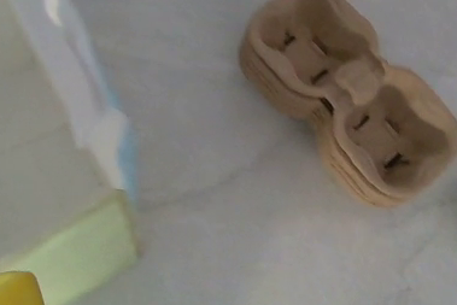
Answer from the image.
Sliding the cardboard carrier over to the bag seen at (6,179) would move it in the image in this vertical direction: down.
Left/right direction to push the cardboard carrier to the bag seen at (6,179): left.
